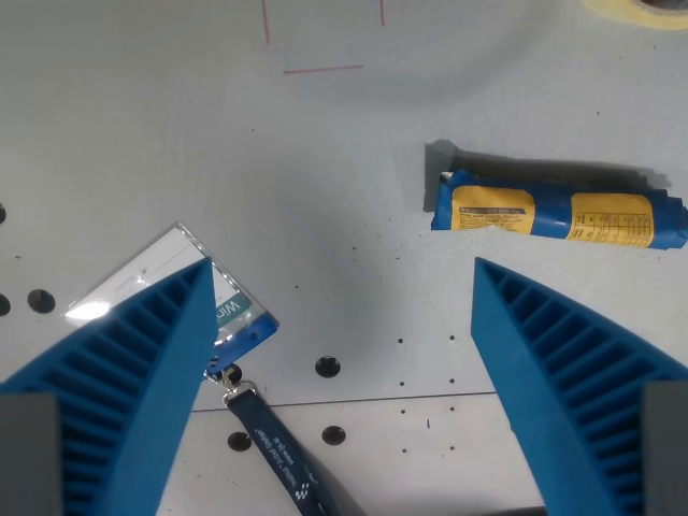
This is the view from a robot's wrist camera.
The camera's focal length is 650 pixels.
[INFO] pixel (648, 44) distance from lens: 0.371 m
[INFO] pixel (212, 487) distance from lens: 0.510 m
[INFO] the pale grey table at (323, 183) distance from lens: 0.403 m
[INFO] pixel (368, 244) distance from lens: 0.422 m
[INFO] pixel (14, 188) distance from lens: 0.402 m
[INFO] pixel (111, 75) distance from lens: 0.373 m
